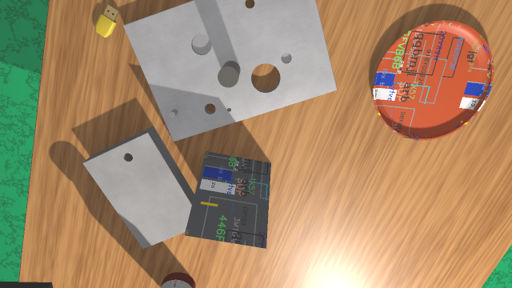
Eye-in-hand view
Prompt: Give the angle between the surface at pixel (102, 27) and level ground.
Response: roughly 3 deg

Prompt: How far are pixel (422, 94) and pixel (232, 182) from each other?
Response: roughly 0.246 metres

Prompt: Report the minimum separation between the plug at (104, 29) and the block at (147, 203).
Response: roughly 0.109 metres

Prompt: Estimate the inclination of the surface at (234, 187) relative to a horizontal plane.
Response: roughly 65 deg

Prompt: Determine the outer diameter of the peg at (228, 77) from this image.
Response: roughly 0.020 metres

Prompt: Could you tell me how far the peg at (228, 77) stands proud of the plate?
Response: roughly 0.053 metres

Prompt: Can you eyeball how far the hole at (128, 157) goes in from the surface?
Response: roughly 0.016 metres

